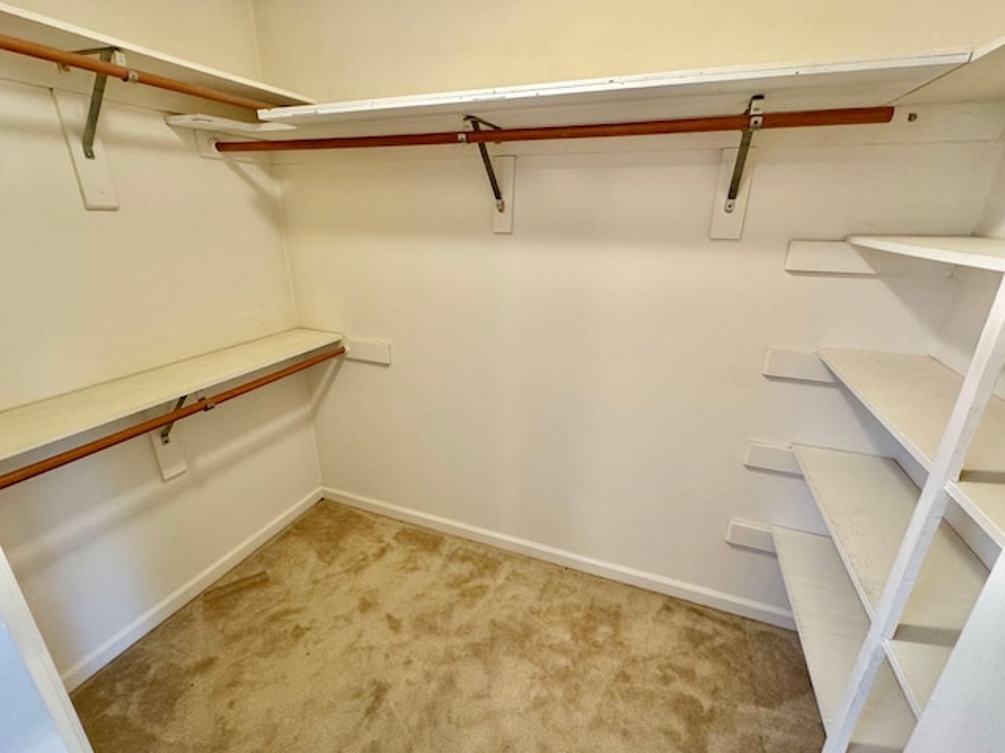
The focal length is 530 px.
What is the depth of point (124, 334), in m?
2.002
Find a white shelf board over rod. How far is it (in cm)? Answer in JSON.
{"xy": [661, 94], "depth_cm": 148.6}
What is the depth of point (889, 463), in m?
1.891
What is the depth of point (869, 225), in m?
1.758
